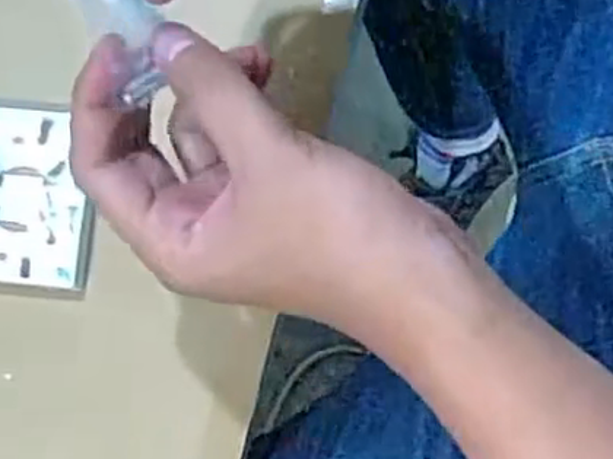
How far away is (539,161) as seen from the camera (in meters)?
0.450

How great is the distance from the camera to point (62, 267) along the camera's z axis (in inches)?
18.37

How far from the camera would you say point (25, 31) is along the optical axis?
549 mm

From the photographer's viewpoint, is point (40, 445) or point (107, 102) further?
point (40, 445)

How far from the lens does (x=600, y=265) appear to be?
0.409 m

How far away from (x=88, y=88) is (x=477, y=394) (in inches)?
6.56

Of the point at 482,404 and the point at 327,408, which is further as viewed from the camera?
the point at 327,408

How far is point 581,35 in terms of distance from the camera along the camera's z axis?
0.441m

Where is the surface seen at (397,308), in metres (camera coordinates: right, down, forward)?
(0.030, 0.026, 0.312)

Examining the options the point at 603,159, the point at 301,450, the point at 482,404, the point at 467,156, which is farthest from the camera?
the point at 467,156

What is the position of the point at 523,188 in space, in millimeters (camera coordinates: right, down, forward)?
(105, -20, 461)

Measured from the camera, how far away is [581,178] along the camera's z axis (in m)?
0.424

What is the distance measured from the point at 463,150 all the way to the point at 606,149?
1.808ft

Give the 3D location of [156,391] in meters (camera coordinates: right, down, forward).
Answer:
(-0.075, 0.081, 0.476)

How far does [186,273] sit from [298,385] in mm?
144

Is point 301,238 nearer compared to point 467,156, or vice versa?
point 301,238

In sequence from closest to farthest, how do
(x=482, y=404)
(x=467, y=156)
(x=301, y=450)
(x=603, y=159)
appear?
(x=482, y=404) → (x=603, y=159) → (x=301, y=450) → (x=467, y=156)

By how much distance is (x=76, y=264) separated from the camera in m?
0.468

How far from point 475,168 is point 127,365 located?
56.4 centimetres

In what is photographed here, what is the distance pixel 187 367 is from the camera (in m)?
0.471

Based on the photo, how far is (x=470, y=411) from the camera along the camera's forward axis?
314mm

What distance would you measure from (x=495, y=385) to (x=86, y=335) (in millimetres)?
245

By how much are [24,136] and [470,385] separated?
28.0 centimetres
